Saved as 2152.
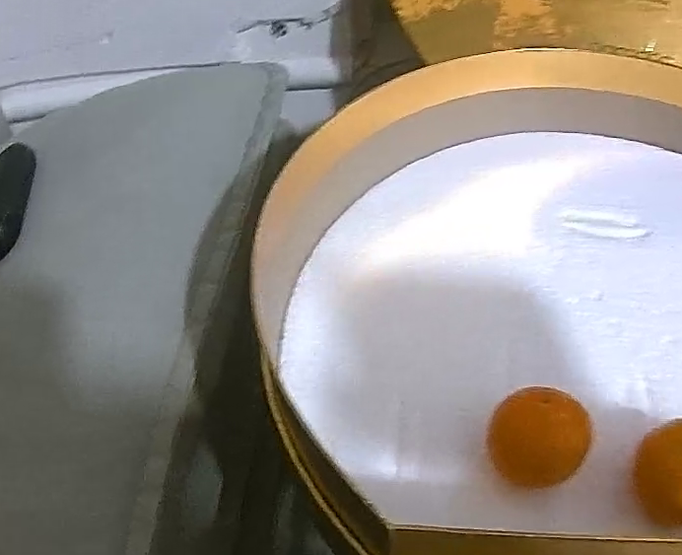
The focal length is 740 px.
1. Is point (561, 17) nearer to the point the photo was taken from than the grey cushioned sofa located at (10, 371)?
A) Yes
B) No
B
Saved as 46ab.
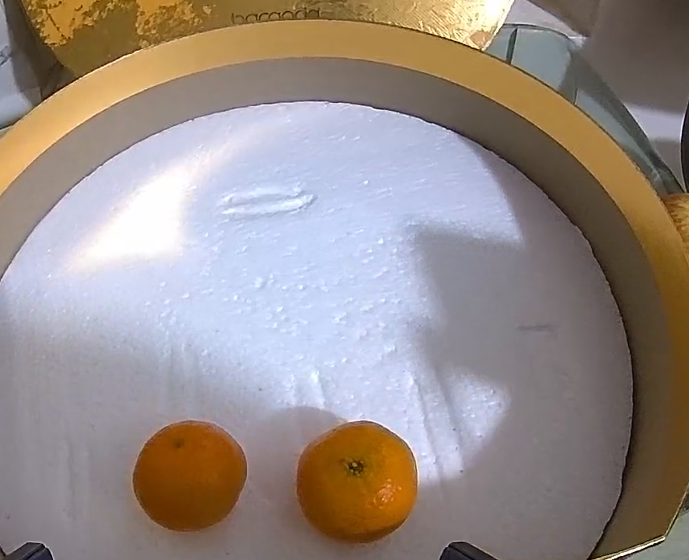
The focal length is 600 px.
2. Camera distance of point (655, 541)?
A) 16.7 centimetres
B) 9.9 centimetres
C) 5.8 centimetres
A
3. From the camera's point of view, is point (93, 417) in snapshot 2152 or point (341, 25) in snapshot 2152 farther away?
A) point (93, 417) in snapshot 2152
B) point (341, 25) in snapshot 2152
B
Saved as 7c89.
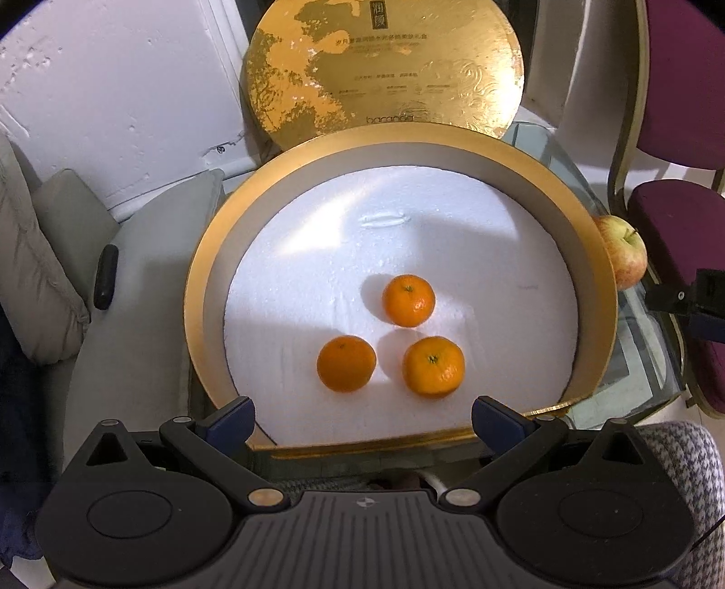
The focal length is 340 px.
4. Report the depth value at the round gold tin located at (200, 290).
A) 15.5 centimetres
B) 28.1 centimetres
B
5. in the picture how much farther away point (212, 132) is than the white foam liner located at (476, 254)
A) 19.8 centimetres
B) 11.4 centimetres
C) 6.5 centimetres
B
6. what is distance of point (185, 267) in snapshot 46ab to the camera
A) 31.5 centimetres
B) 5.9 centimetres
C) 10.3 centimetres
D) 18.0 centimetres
A
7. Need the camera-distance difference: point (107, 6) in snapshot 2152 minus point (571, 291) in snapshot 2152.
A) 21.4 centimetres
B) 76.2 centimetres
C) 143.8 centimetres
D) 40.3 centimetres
A
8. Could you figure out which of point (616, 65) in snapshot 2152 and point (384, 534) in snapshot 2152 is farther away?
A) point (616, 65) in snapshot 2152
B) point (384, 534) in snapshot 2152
A
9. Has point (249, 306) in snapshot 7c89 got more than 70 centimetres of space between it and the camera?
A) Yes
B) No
B
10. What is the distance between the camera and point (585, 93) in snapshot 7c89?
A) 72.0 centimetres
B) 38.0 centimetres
B
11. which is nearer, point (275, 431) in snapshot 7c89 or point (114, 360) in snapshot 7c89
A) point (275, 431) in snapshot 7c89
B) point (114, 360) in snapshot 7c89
A
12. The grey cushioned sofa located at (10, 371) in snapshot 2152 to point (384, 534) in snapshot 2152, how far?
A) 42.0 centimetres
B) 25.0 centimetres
B
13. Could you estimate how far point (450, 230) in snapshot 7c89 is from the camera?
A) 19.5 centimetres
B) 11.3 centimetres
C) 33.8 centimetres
C
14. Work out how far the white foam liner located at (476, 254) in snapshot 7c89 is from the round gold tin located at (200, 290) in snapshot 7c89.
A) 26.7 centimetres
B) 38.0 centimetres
A
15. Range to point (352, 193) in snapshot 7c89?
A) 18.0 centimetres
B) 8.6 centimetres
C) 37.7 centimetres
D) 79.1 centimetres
C
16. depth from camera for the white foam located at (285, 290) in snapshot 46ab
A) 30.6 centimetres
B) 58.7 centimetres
A
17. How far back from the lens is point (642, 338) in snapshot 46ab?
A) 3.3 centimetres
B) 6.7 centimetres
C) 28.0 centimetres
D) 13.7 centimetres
C
